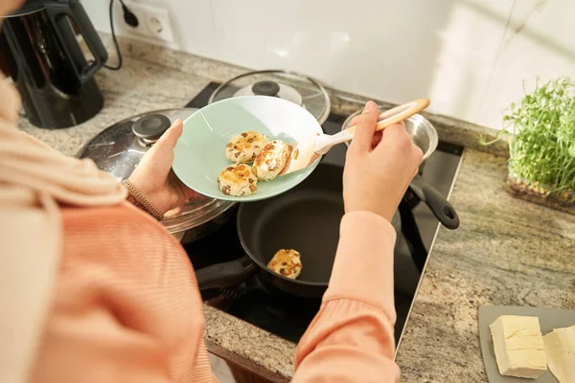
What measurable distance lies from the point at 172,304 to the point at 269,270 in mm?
347

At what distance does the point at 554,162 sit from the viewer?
0.77m

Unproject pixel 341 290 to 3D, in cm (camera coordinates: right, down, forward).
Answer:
(6, 11, 48)

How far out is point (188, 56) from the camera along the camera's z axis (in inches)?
46.3

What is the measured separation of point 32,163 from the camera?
274mm

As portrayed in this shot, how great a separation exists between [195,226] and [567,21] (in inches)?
29.6

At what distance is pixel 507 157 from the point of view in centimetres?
96

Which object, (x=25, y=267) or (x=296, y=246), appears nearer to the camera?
(x=25, y=267)

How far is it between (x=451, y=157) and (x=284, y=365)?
595 mm

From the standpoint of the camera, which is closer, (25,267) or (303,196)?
(25,267)

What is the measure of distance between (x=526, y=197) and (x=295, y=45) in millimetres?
601

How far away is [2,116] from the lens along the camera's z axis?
0.27 metres

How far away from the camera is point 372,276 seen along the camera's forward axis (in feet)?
1.57

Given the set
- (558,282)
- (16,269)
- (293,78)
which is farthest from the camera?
(293,78)

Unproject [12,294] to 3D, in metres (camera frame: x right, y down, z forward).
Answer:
(-0.15, 0.06, 0.25)

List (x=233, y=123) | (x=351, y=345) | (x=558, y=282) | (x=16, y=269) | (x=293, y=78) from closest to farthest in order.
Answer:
1. (x=16, y=269)
2. (x=351, y=345)
3. (x=558, y=282)
4. (x=233, y=123)
5. (x=293, y=78)

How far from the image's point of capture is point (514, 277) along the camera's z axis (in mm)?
737

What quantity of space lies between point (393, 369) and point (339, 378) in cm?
7

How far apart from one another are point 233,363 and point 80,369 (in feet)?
1.65

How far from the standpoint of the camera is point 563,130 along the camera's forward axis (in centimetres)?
72

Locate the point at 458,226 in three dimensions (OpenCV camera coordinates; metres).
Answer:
(0.30, 0.06, 0.76)

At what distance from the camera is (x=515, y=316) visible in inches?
25.0

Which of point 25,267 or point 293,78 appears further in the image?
point 293,78
